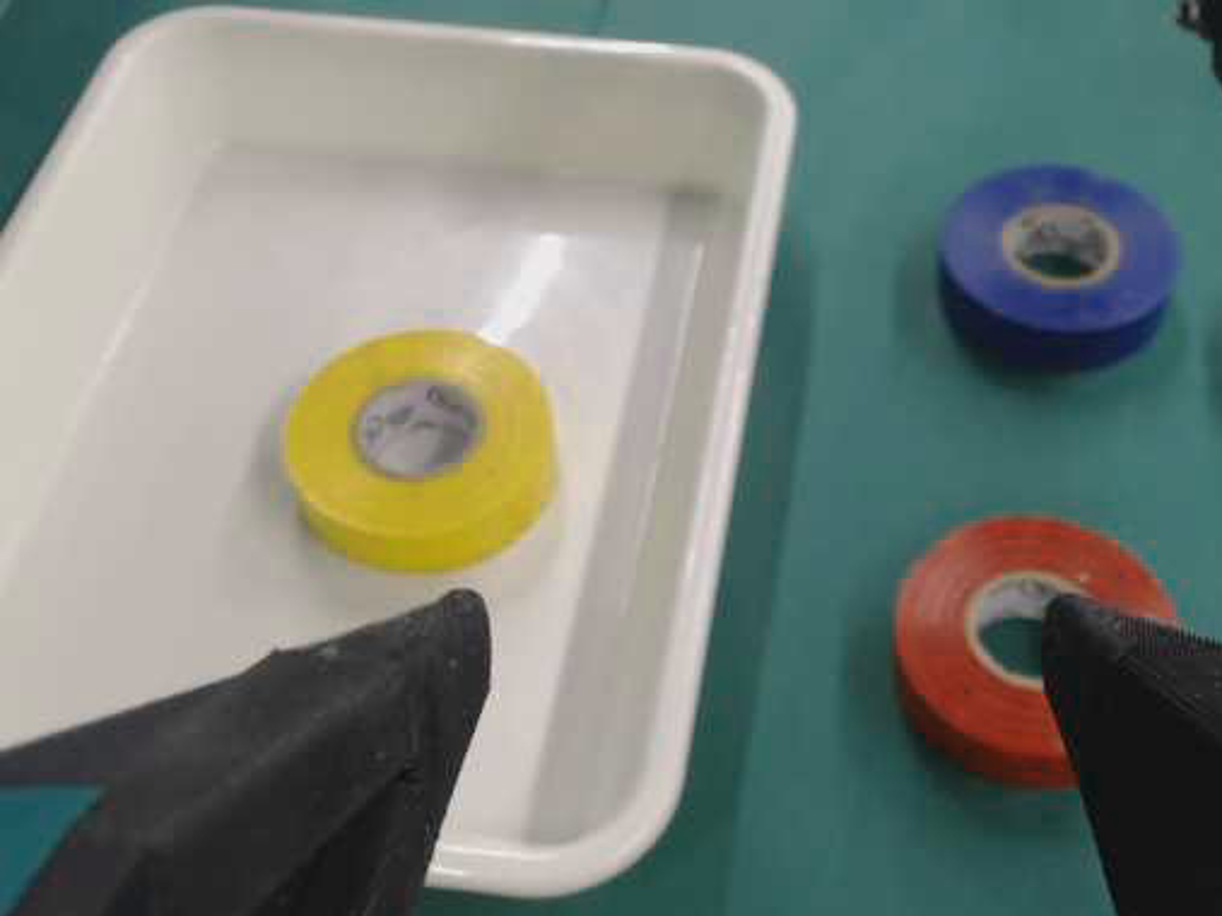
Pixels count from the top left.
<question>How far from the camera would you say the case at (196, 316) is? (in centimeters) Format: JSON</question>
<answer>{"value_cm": 48.5}</answer>
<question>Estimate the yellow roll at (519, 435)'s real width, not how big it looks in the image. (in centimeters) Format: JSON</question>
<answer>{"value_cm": 7.3}</answer>
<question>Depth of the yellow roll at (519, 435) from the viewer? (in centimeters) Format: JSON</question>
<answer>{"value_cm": 42.7}</answer>
